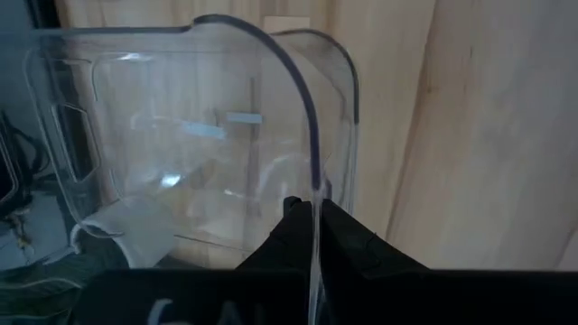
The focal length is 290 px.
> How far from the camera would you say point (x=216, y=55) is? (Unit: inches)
~10.6 inches
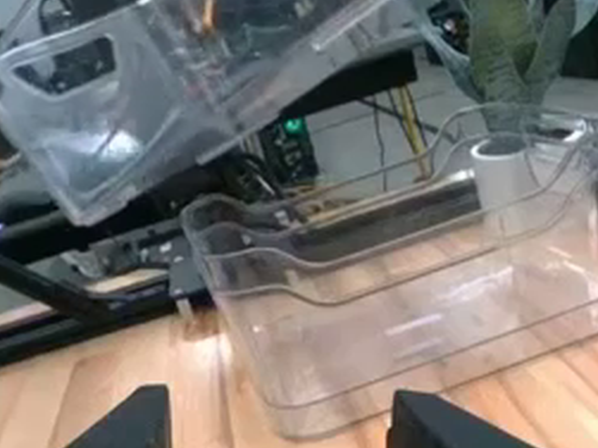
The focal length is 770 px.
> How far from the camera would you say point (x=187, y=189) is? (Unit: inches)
~28.6 inches
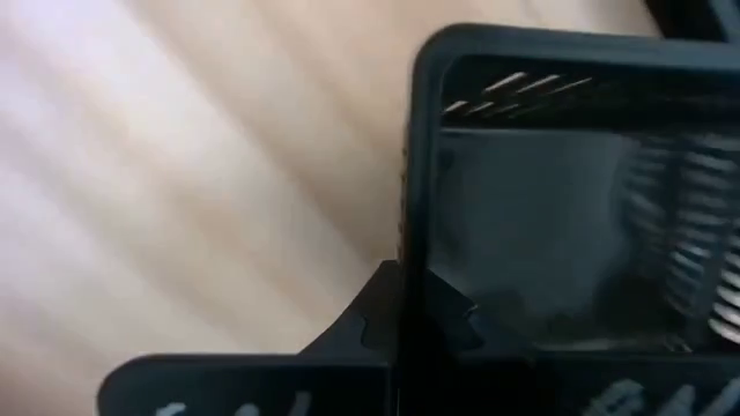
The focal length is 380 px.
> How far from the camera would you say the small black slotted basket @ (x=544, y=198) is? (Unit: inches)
~5.9 inches
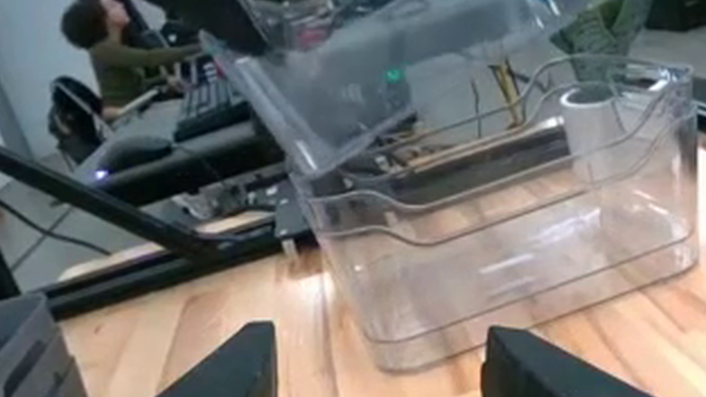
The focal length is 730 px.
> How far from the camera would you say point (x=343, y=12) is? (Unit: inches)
~15.9 inches
